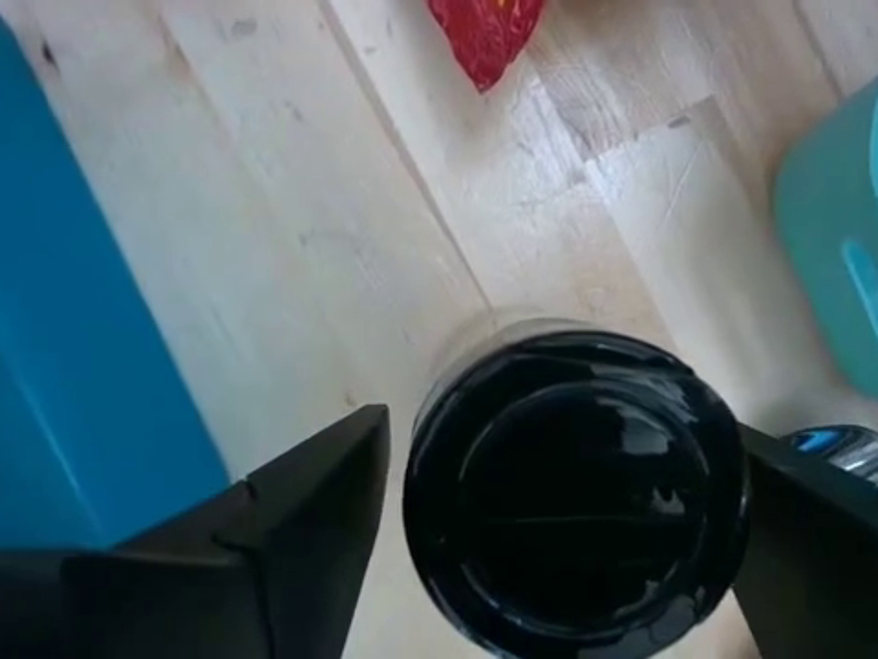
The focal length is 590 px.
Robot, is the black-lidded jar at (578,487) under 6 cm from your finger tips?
yes
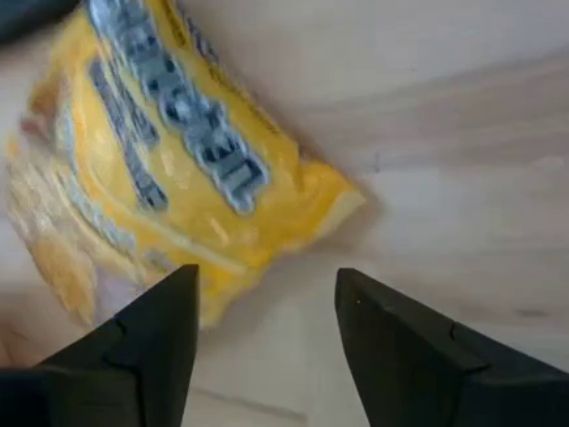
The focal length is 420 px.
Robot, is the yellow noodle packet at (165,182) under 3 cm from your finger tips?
no
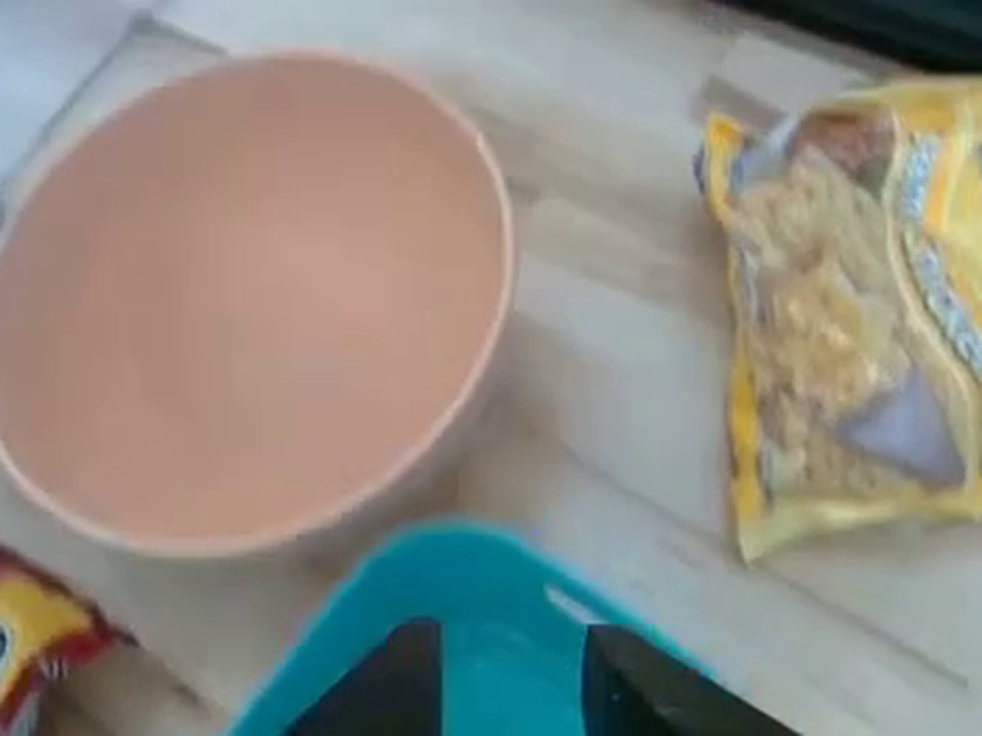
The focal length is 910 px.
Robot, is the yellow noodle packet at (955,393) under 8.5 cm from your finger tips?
no
